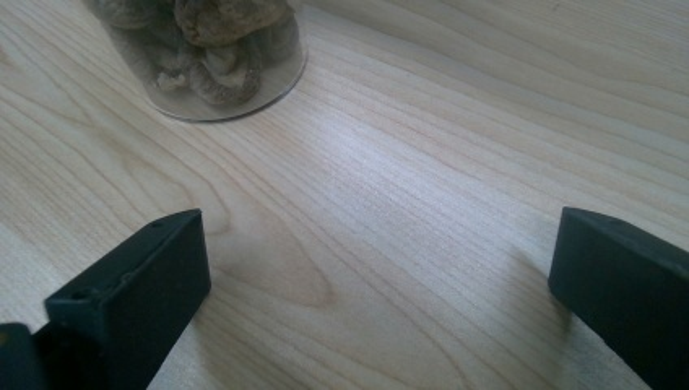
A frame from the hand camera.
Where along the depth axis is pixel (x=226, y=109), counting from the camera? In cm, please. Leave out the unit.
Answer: 10.1
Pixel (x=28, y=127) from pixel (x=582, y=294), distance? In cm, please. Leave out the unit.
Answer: 14.6
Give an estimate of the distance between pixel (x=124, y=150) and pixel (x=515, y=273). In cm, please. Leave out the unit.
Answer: 10.7
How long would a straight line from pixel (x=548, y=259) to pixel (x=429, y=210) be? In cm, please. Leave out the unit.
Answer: 2.9
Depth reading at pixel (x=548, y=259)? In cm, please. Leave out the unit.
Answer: 8.3
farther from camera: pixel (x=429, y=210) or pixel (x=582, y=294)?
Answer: pixel (x=429, y=210)
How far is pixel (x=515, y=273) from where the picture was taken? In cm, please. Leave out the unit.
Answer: 8.1
